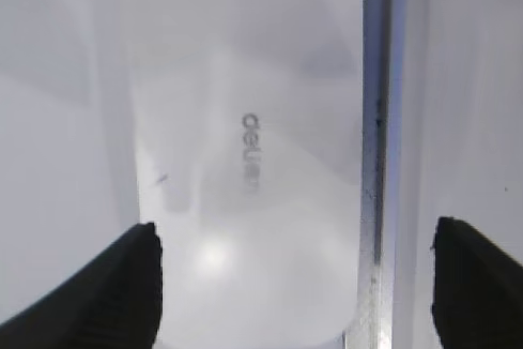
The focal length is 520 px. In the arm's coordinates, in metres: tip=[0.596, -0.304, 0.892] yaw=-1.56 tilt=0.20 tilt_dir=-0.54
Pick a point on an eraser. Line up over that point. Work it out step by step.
Eraser: at (242, 141)
Where the gripper would land: (284, 207)
Offset right in the picture ≈ -0.011 m
Offset up in the picture ≈ 0.018 m
Picture right, in the arm's axes = (cos(yaw), sin(yaw)) = (cos(-1.56), sin(-1.56)) = (0.011, -1.000)
Picture up, in the arm's axes = (-sin(yaw), cos(yaw)) = (1.000, 0.011)
Move = offset right · picture right + offset up · picture up = -0.011 · (0.011, -1.000) + 0.018 · (1.000, 0.011) = (0.018, 0.011) m
New position = tip + move = (0.596, -0.304) + (0.018, 0.011) = (0.614, -0.293) m
Length of the move = √(0.018² + 0.011²) = 0.021 m
Lined up before the move (within 0.02 m)? 0.021 ≥ 0.02, so no
